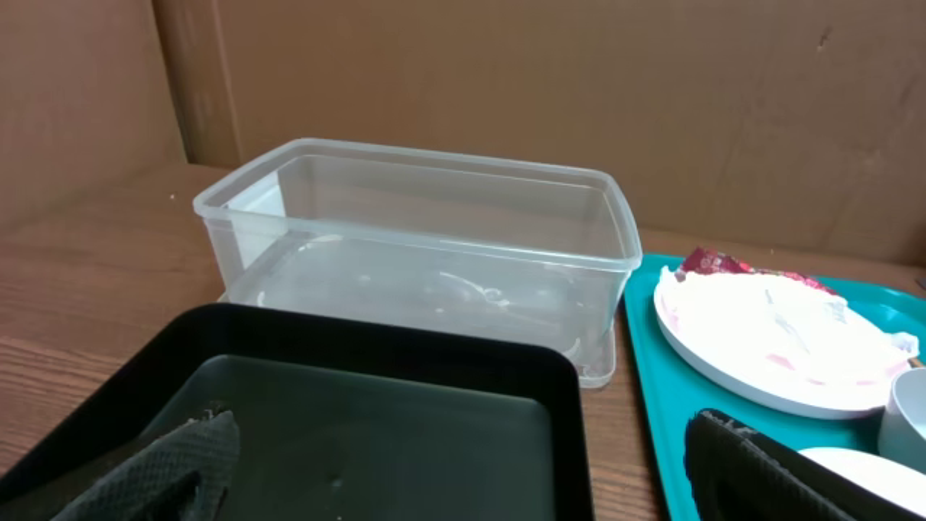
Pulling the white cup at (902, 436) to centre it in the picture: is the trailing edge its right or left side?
right

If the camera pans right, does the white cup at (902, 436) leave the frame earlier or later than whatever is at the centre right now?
later

